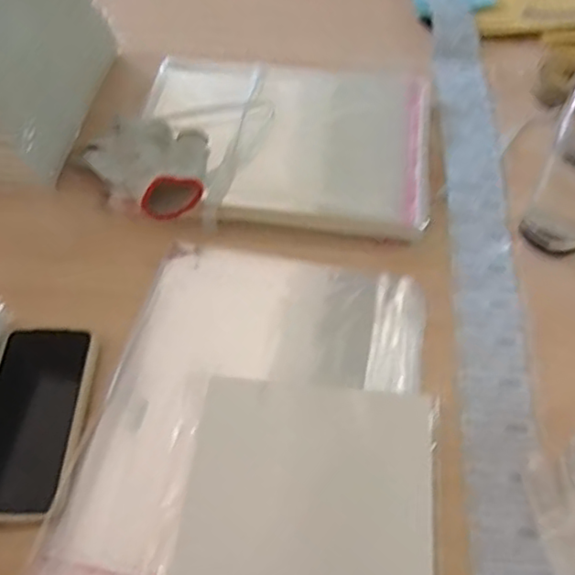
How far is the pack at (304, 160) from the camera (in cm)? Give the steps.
Edge pixels: (142, 111), (429, 132)
Real size ≈ 32.0 cm
Size in pixels = √((429 − 142)² + (132 − 111)²) = 288 px
Focal length ≈ 640 px
Depth = focal length × real size ÷ size in pixels = 640 × 32.0 ÷ 288 = 71.1 cm
